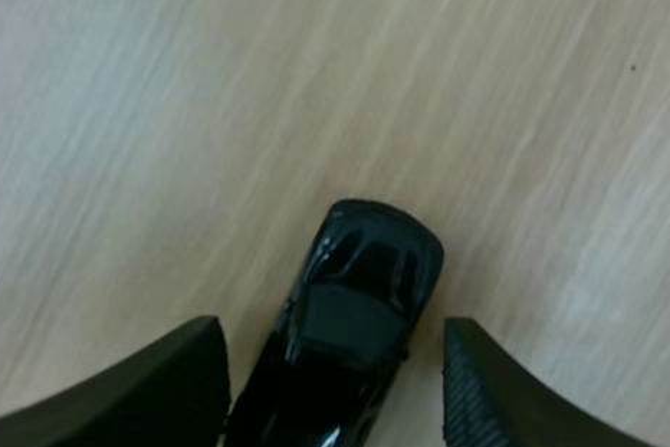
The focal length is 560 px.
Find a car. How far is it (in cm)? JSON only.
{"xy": [302, 417], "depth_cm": 11.2}
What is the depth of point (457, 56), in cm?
12.8
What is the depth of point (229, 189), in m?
0.127
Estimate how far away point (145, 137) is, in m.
0.126
